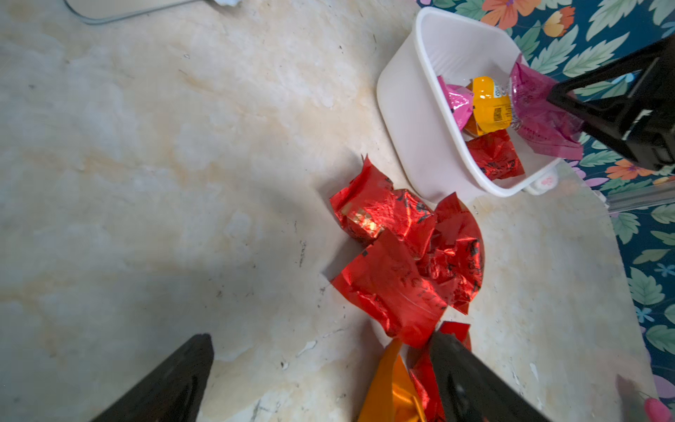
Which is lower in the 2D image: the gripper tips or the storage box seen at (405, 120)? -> the gripper tips
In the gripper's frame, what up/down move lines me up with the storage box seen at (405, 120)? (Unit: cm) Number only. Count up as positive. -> 6.1
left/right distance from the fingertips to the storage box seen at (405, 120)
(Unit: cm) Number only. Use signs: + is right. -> 7.0
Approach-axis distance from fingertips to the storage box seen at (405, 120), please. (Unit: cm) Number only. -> 16.2
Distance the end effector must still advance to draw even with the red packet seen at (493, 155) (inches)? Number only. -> 7.0
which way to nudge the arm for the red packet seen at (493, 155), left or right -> right
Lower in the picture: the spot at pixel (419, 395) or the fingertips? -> the spot at pixel (419, 395)
